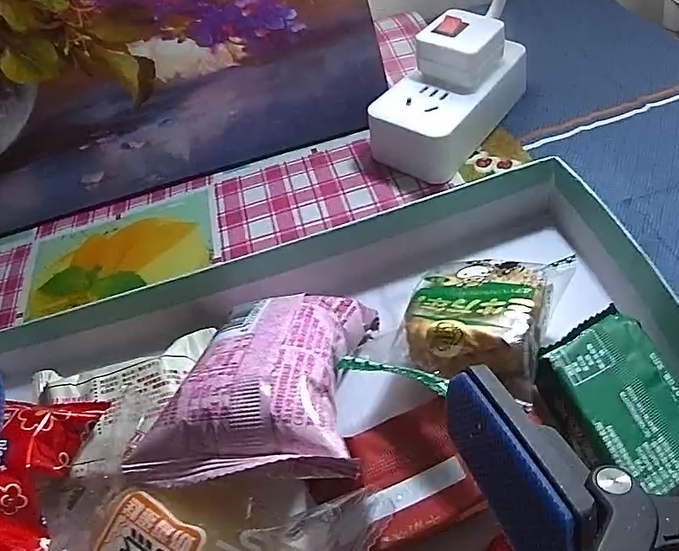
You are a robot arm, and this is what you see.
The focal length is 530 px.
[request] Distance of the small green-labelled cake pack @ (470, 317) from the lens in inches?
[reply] 6.8 inches
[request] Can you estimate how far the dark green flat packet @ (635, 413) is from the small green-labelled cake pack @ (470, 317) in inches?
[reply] 2.7 inches
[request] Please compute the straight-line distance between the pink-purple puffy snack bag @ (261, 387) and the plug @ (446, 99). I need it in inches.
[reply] 7.5 inches
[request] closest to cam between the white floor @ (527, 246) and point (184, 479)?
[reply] Point (184, 479)
